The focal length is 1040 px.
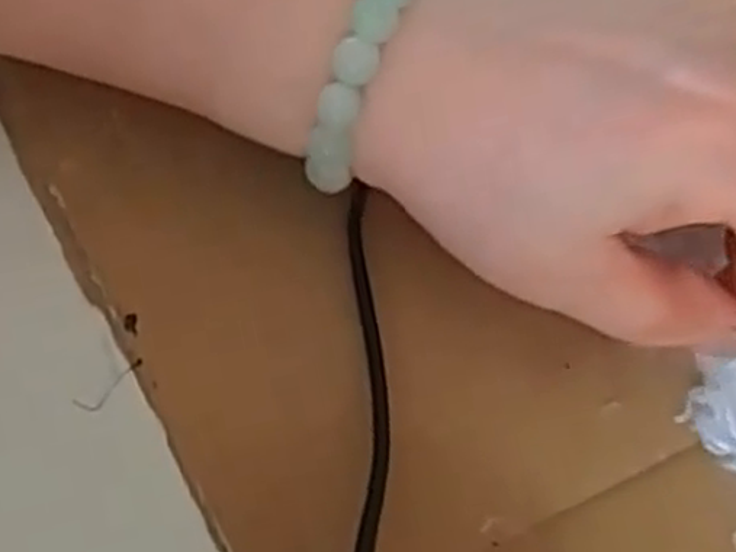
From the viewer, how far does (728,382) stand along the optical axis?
10.56 inches

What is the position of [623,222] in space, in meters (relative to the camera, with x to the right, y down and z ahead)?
(0.053, -0.011, 0.232)

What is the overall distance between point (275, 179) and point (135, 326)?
0.168 ft

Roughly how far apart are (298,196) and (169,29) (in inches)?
2.13

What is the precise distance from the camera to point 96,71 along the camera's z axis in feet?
0.79

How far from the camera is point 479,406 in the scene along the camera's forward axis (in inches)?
10.55

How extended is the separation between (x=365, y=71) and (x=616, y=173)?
56mm

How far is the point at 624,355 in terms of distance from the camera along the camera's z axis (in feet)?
0.91

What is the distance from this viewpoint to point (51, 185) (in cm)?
27.0

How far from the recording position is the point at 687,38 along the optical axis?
0.23 meters

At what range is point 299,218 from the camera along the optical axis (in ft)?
0.86

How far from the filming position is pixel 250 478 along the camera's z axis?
253 mm

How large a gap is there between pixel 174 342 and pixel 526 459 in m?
0.09

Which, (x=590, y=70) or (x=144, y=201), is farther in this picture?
(x=144, y=201)

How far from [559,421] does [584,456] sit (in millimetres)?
11

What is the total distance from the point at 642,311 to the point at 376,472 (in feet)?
0.24

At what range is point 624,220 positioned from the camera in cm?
23.2

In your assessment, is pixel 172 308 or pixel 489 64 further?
pixel 172 308

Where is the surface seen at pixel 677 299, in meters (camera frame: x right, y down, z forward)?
(0.069, 0.006, 0.250)

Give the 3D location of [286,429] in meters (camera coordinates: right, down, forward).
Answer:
(-0.021, 0.038, 0.255)

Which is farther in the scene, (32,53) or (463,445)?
(463,445)
